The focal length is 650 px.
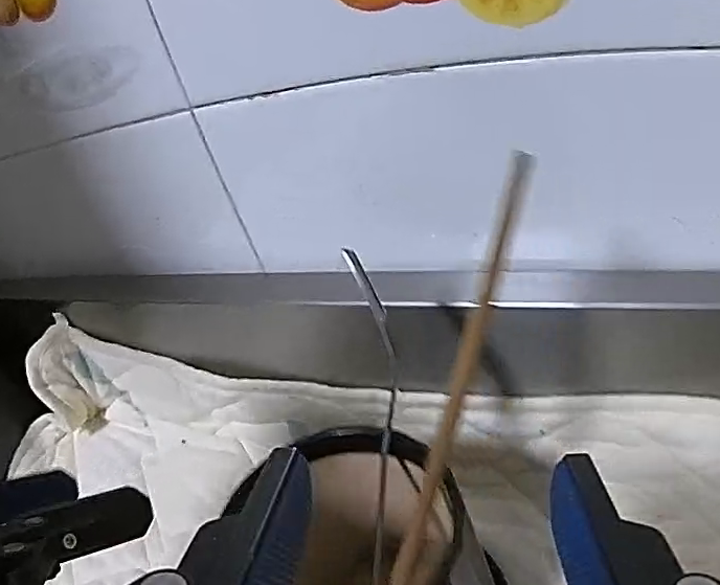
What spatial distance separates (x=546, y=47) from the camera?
23.6 cm

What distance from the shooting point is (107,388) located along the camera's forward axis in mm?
486

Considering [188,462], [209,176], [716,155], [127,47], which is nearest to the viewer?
[716,155]

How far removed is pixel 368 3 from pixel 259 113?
0.086m

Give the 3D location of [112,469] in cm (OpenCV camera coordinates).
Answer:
(-19.2, 13.4, 45.4)

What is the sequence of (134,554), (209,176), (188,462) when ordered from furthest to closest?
1. (188,462)
2. (134,554)
3. (209,176)

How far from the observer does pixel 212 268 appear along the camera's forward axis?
15.89 inches

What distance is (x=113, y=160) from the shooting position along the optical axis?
0.372 m

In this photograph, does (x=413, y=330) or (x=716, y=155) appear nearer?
(x=716, y=155)

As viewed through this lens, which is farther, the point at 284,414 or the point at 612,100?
the point at 284,414

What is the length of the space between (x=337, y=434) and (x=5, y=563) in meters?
0.156

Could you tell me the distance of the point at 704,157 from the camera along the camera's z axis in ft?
0.782

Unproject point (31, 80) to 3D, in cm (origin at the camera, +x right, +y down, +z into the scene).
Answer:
(-20.8, -13.1, 35.0)

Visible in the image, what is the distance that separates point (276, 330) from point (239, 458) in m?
0.111

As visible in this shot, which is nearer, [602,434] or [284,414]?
[602,434]

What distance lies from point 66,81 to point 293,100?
0.155 m

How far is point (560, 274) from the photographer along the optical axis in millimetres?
301

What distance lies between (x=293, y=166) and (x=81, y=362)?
26.4 cm

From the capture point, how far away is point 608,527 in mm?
92

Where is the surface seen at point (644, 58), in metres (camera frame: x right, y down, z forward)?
(0.109, -0.093, 0.222)

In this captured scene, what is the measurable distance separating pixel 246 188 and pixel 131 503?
191 millimetres

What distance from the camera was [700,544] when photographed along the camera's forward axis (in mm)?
275

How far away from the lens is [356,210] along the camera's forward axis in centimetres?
33.1
